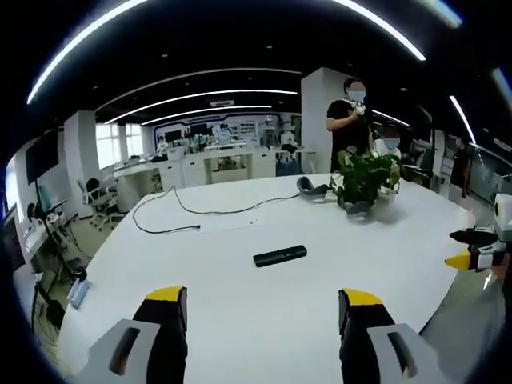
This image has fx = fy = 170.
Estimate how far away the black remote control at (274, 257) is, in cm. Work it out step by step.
Actual span ~ 15.3 cm
Endpoints: (254, 262), (307, 250)
Span in pixels = sqrt((307 - 254)**2 + (262 - 250)**2) = 54 px
Distance from the camera = focal length * actual span / span in pixels = 170 * 15.3 / 54 = 48.2 cm
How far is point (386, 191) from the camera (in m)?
0.547
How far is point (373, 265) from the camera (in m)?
0.387
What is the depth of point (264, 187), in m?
1.001
